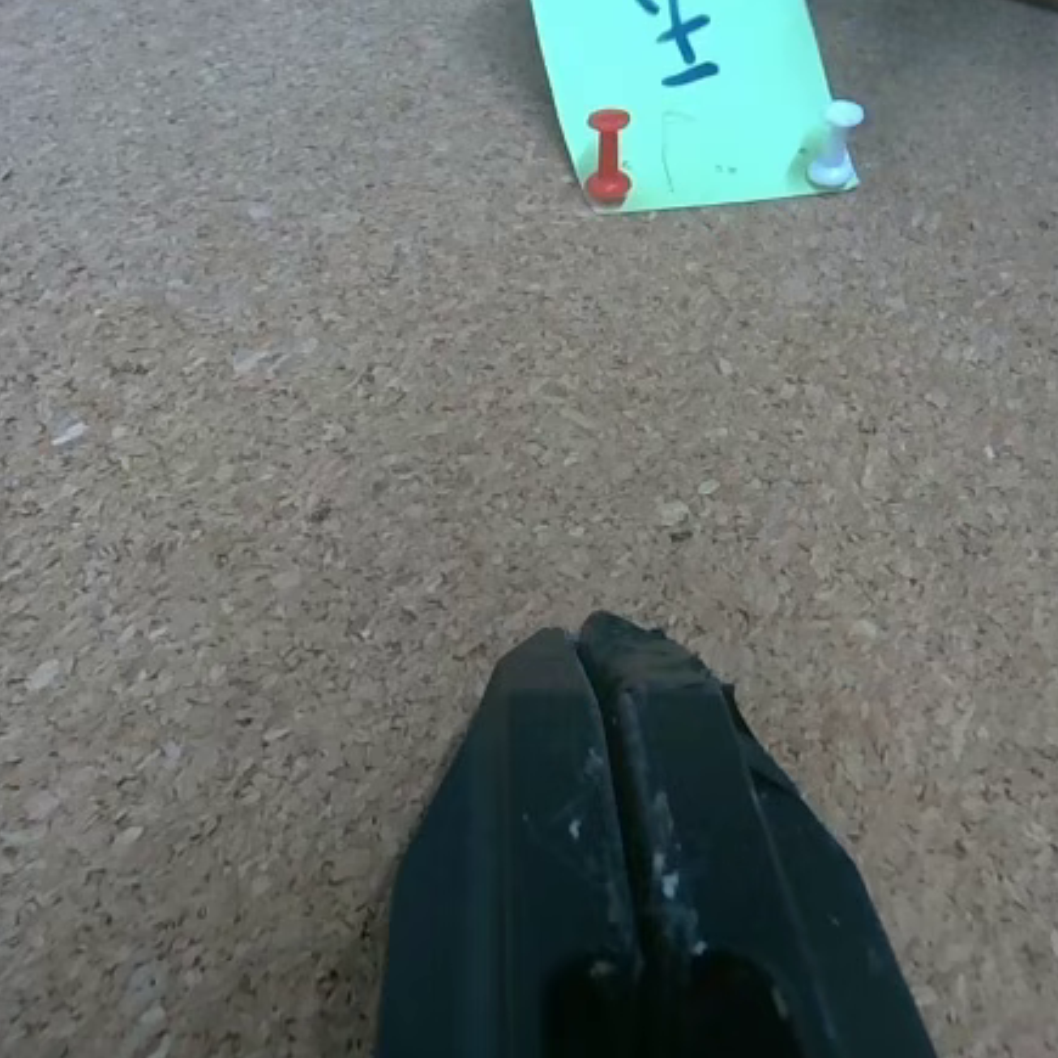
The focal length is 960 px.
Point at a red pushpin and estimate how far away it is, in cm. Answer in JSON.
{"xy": [609, 154], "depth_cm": 15.7}
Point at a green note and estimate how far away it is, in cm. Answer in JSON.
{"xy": [682, 91], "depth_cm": 17.6}
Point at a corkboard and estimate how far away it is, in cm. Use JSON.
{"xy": [169, 548], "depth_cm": 11.2}
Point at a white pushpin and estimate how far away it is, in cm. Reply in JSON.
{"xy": [835, 147], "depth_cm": 16.5}
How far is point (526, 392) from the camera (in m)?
0.132
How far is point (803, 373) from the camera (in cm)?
13.9
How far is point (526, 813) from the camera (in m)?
0.066
